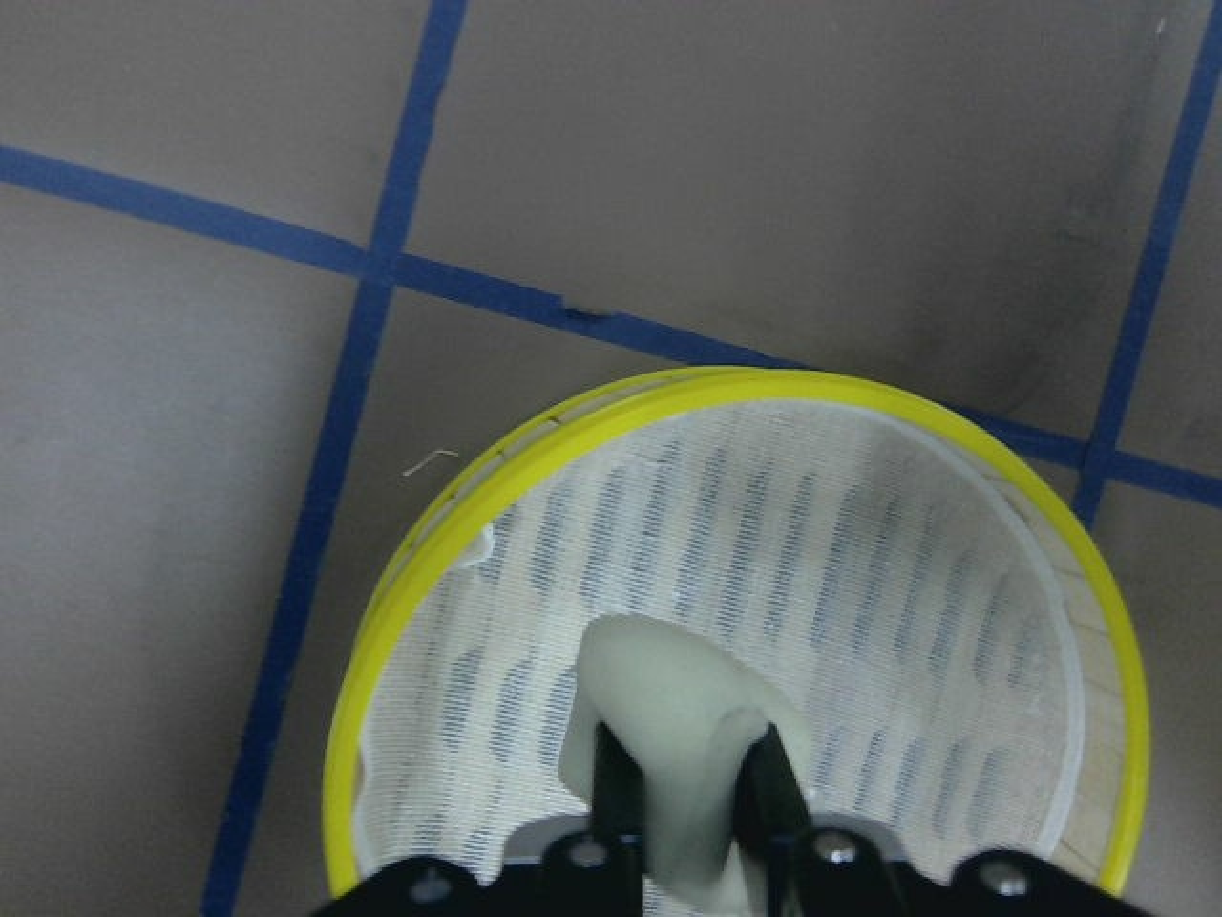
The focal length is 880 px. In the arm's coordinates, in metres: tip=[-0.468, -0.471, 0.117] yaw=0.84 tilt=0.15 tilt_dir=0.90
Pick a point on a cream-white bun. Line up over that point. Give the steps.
Cream-white bun: at (671, 736)
Where the gripper would land: (684, 778)
Offset right in the picture ≈ -0.005 m
Offset up in the picture ≈ 0.014 m
Picture right, in the arm's axes = (cos(yaw), sin(yaw)) = (cos(0.84), sin(0.84)) = (0.667, 0.745)
Picture up, in the arm's axes = (-sin(yaw), cos(yaw)) = (-0.745, 0.667)
Move = offset right × picture right + offset up × picture up = -0.005 × (0.667, 0.745) + 0.014 × (-0.745, 0.667) = (-0.014, 0.006) m
New position = tip + move = (-0.468, -0.471) + (-0.014, 0.006) = (-0.482, -0.465) m
Length of the move = √((-0.014)² + 0.006²) = 0.015 m
Lined up already (within 0.02 m)? 0.015 < 0.02, so yes
